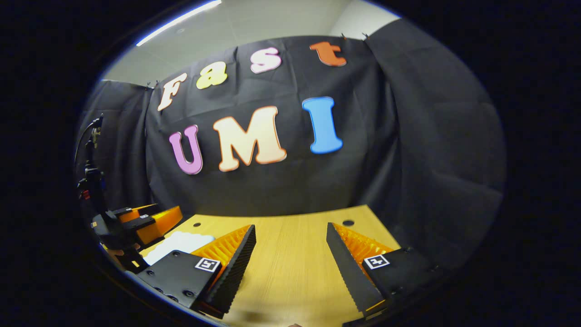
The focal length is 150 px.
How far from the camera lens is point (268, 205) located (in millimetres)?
783

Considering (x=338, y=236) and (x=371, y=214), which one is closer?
(x=338, y=236)

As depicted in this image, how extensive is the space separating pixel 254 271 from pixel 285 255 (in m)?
0.135

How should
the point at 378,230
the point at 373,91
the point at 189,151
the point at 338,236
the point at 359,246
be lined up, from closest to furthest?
the point at 359,246 < the point at 338,236 < the point at 378,230 < the point at 373,91 < the point at 189,151

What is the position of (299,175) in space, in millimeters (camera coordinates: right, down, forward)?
(49, 40, 733)

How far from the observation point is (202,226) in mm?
693

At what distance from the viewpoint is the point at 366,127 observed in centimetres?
63.7

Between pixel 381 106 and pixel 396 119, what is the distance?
12.0 cm

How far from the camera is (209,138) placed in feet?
2.372

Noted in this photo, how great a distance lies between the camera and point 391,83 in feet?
1.780

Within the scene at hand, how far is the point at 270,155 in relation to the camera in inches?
28.16

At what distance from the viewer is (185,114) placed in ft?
2.316

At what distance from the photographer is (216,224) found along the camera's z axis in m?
0.719

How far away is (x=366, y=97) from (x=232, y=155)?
0.788m

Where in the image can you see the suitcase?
(179, 243)

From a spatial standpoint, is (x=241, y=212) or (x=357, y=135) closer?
(x=357, y=135)

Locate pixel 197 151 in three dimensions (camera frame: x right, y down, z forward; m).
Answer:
(-0.538, -0.109, 0.726)

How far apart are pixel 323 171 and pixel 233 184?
1.613ft
